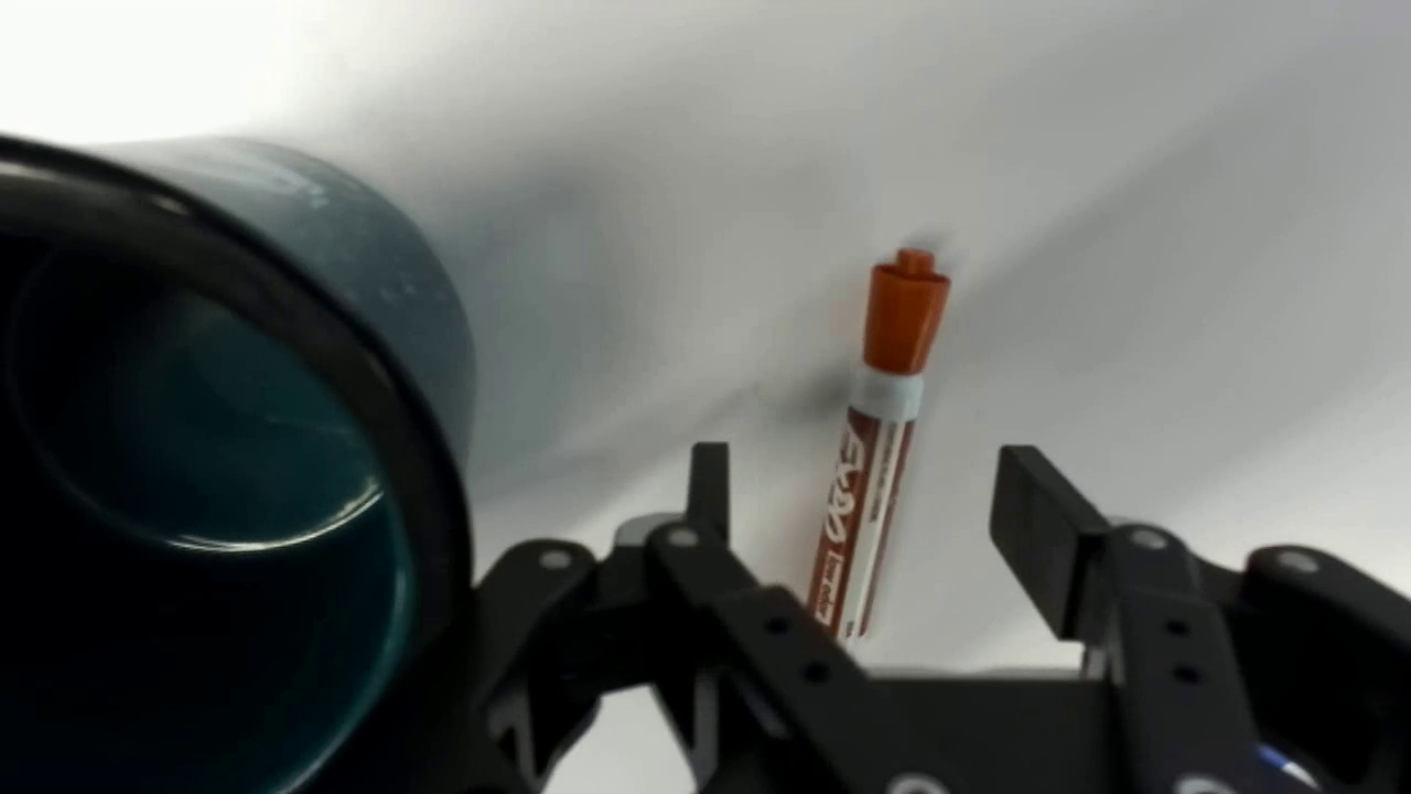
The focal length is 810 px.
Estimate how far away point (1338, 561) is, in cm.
11.7
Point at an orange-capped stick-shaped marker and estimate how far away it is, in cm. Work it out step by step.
Position in the image: (879, 441)
Edge pixels: (841, 438), (908, 451)
Apparent size = √((908 − 841)² + (451 − 438)²) = 68 px
Real size ≈ 1.8 cm
Depth = focal length × real size / apparent size = 810 × 1.8 / 68 = 21.4 cm
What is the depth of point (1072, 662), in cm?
26.8
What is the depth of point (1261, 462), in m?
0.258
